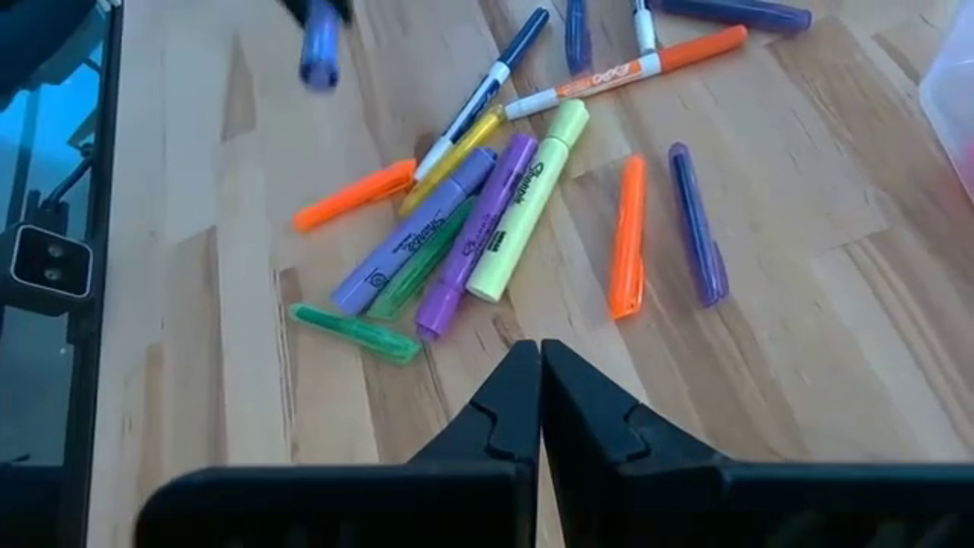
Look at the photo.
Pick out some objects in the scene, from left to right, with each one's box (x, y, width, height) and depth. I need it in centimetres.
- green marker: [289, 303, 133, 61], 25.3 cm
- orange marker: [292, 158, 125, 75], 29.6 cm
- purple highlighter: [330, 148, 166, 167], 27.0 cm
- green marker: [365, 198, 111, 123], 26.7 cm
- yellow marker: [399, 105, 106, 111], 29.2 cm
- purple highlighter: [415, 134, 122, 207], 24.9 cm
- blue and white marker: [415, 8, 134, 173], 30.1 cm
- green marker: [466, 99, 123, 204], 24.6 cm
- orange and white marker: [505, 26, 242, 94], 26.7 cm
- orange marker: [609, 155, 38, 165], 23.4 cm
- purple highlighter: [670, 143, 59, 164], 22.8 cm

